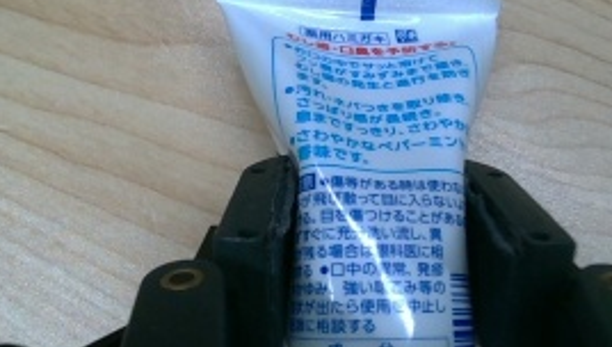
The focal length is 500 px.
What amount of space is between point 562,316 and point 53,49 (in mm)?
123

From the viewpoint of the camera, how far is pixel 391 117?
8.6 centimetres

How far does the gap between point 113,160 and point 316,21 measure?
58 mm

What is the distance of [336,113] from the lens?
86 mm

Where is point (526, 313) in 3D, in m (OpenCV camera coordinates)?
(0.032, 0.020, 0.070)

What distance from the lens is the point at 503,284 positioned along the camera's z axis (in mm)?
72

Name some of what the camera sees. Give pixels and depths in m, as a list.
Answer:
- white tube (366, 81): 0.089 m

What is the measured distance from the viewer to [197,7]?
0.409 feet

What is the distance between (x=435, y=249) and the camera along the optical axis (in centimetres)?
7.7

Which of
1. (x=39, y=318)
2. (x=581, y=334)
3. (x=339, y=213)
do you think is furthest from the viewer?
(x=39, y=318)

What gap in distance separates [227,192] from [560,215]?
0.256 feet

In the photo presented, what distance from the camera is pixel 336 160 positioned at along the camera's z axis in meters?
0.083

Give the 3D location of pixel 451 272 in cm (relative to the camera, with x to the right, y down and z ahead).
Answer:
(2.2, 1.5, 7.5)

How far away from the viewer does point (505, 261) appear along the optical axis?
70 millimetres

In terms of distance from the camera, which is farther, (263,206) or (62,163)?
(62,163)

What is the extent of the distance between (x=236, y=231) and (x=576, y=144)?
0.089 meters

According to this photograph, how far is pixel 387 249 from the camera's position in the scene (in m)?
0.077

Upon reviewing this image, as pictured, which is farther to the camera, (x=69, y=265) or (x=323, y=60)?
(x=69, y=265)
